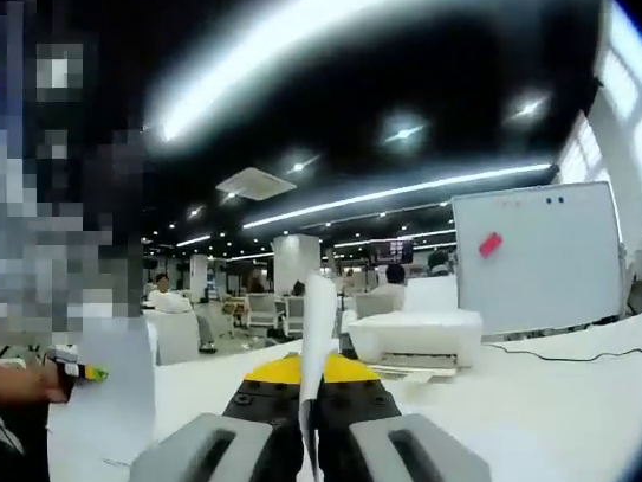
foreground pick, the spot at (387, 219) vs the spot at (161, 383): The spot at (161, 383).
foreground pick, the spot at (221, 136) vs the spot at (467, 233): The spot at (467, 233).
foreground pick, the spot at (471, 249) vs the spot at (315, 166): The spot at (471, 249).
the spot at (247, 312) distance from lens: 3.76 m.
